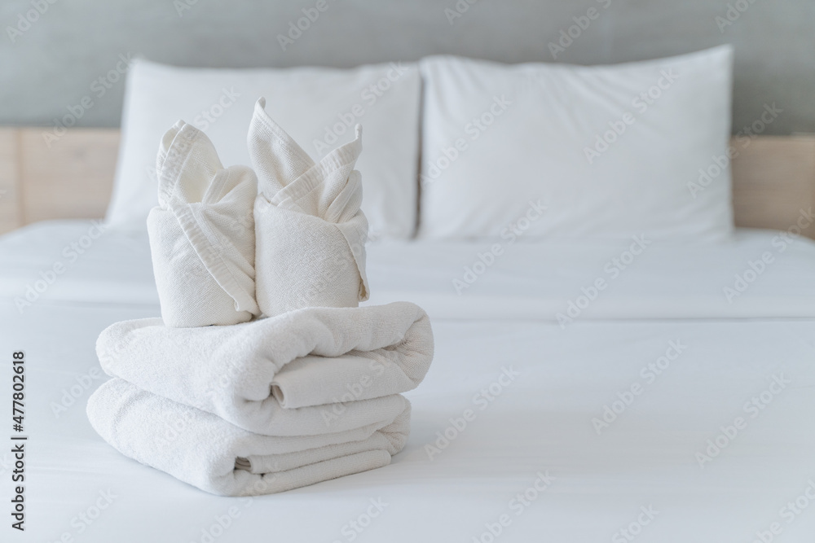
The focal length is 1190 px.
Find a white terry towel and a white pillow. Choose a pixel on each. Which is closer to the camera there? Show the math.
White terry towel: at (279, 365), depth: about 121.5 cm
White pillow: at (295, 111), depth: about 253.0 cm
Compare the depths: 121.5 < 253.0
Closer: white terry towel
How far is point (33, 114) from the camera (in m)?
2.953
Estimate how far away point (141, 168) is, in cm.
256.3
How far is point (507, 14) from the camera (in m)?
2.855
